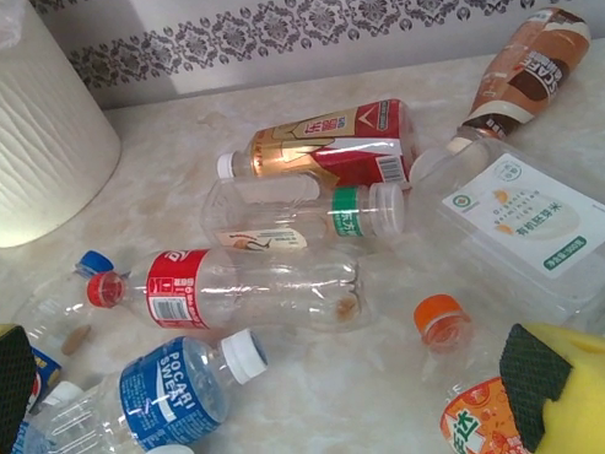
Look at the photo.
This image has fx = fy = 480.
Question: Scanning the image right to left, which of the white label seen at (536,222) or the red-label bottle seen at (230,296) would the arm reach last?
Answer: the red-label bottle

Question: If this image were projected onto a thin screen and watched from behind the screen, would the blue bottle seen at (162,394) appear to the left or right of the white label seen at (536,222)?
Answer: right

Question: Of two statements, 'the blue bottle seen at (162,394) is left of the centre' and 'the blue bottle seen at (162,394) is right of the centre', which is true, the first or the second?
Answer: the first

